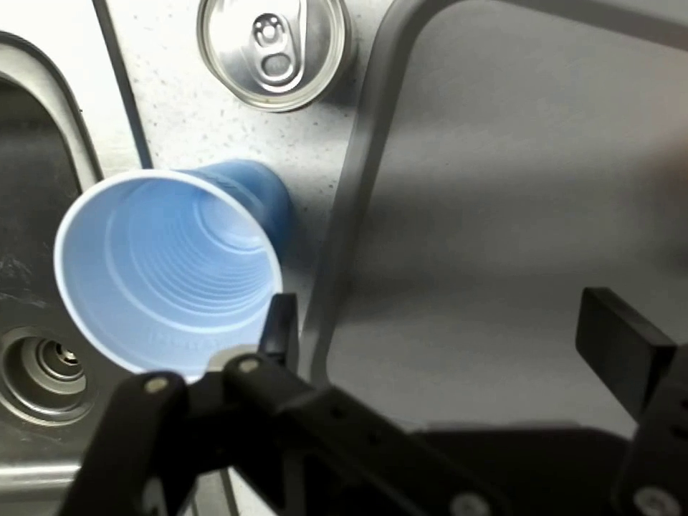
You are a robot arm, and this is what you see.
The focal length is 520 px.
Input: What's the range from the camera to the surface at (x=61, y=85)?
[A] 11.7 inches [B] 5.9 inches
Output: [A] 11.7 inches
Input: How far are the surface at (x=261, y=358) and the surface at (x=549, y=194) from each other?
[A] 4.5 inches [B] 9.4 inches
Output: [B] 9.4 inches
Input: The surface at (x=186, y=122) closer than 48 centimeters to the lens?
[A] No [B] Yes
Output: [B] Yes
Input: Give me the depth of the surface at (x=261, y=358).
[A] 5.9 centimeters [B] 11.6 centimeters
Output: [B] 11.6 centimeters
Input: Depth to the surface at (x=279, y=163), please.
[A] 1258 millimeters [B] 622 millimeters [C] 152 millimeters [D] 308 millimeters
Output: [D] 308 millimeters
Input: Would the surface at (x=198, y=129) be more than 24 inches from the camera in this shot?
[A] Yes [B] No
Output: [B] No
